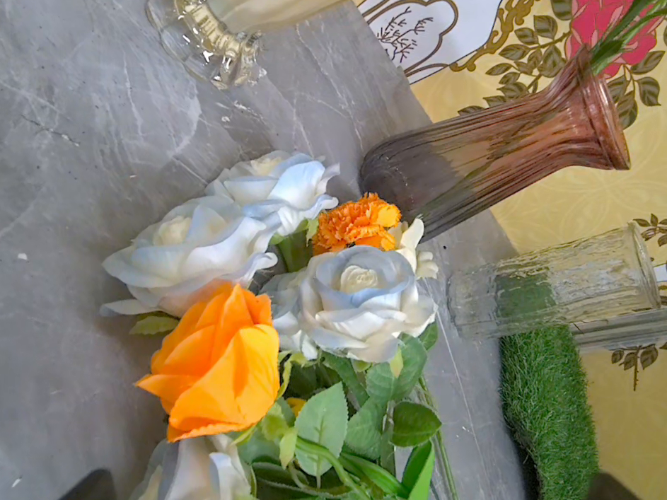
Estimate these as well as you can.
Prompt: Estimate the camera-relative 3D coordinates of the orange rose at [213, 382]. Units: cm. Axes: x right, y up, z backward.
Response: (-5.3, -5.9, -19.5)

